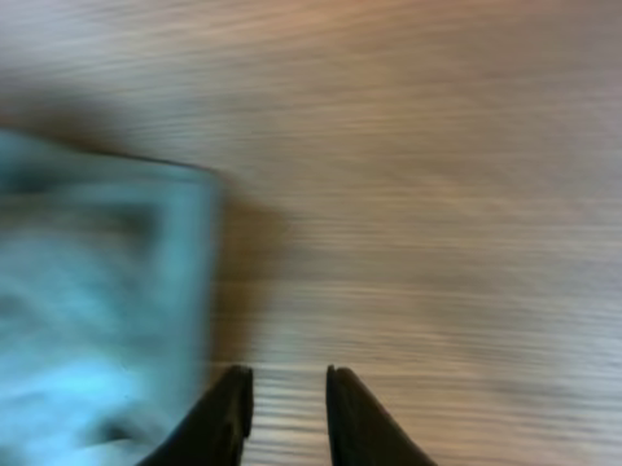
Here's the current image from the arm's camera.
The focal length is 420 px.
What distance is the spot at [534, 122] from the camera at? Depth: 13.2 cm.
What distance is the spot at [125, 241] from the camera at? Depth: 14.6 cm.
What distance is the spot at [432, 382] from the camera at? Depth: 15.9 cm.
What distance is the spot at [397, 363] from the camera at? Depth: 15.9 cm.
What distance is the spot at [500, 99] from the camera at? Depth: 13.2 cm.
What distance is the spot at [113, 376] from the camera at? Depth: 14.6 cm.
